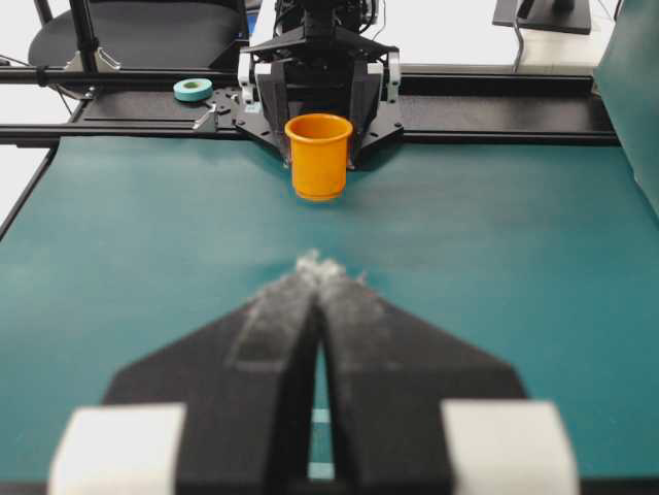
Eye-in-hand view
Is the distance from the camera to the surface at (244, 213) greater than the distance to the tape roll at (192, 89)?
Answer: no
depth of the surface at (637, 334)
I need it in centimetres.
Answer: 52.8 centimetres
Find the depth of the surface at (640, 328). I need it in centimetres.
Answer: 53.4 centimetres
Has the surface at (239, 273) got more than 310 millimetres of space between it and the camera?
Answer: yes
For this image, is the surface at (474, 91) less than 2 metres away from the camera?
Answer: yes
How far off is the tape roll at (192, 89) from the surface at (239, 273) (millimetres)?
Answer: 378 millimetres
